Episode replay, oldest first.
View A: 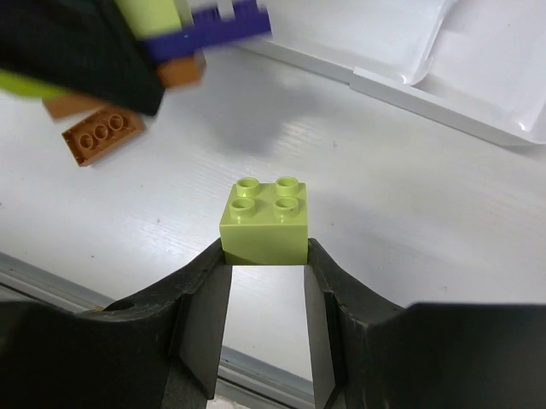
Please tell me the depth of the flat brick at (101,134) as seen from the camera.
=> ~27.6 centimeters
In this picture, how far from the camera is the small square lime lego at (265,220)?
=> ~11.9 centimeters
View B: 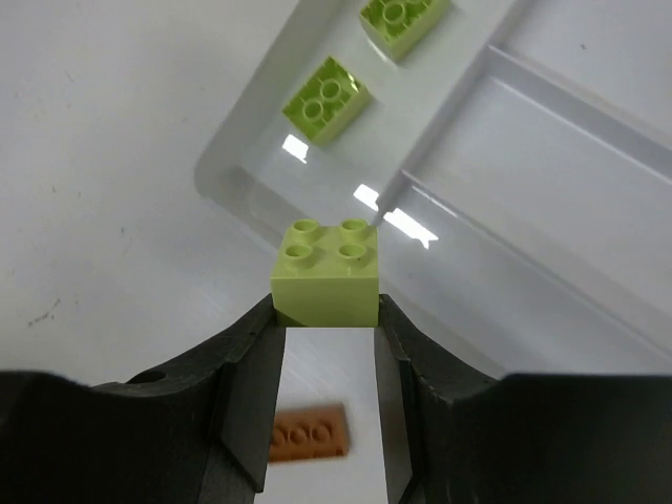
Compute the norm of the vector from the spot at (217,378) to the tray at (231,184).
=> ~23.7 centimeters
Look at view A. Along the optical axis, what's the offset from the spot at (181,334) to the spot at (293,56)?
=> ~17.7 centimeters
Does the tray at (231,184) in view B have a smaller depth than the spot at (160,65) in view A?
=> no
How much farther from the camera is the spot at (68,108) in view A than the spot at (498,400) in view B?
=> 10.3 centimeters
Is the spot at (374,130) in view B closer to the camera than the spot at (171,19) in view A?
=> no
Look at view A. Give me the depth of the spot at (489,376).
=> ~3.0 centimeters
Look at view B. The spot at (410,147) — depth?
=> ~26.1 centimeters
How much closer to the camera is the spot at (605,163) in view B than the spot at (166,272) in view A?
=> 6.0 centimeters
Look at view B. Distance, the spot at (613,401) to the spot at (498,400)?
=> ~0.9 centimeters
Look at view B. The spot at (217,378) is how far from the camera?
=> ~7.5 centimeters
